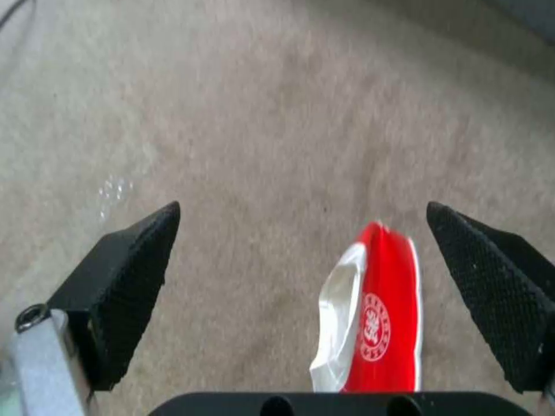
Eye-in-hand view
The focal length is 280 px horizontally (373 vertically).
- Of the spot at <244, 311> and the spot at <140, 74>, which lies nearer to the camera?
- the spot at <244, 311>
- How far into the scene is the spot at <239, 59>, counting from the camera? Round it.
- 43cm
- Tell me how much more distant the spot at <141, 20> is than the spot at <225, 268>. Round it.
- 21cm
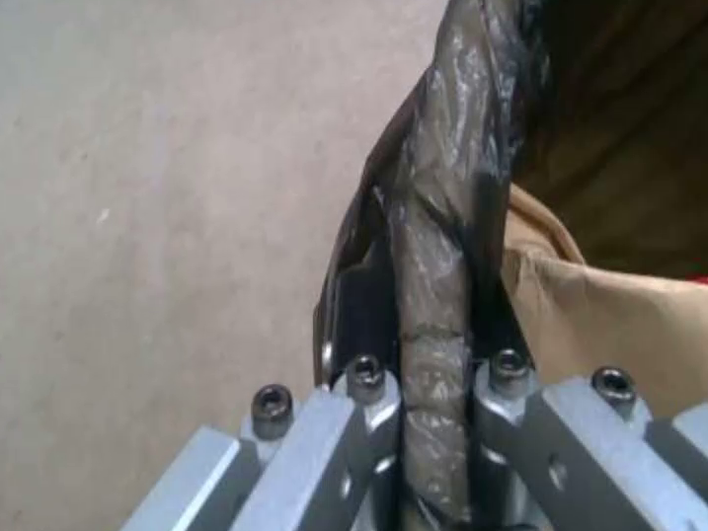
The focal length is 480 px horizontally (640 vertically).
- Of the spot at <21, 163> and the spot at <290, 290>, which lies nearer to the camera?
- the spot at <290, 290>
- How far into the scene is the spot at <332, 212>, counting from the camera? Round it.
- 74cm
- Tell me how much more distant the spot at <88, 105> is than the spot at <27, 238>. Round it.
- 18cm
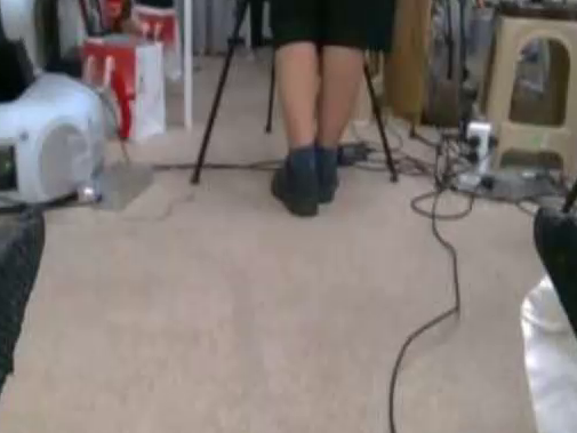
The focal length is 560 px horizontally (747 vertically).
- Of the spot at <534, 195> and the spot at <126, 23>, which lies nearer to the camera?
- the spot at <534, 195>
- How far into the scene is the spot at <219, 295>, counting from the camera? Round it.
- 126cm
- Tell me how much more distant the spot at <491, 205> is than the spot at <129, 365>. Round it.
- 78cm
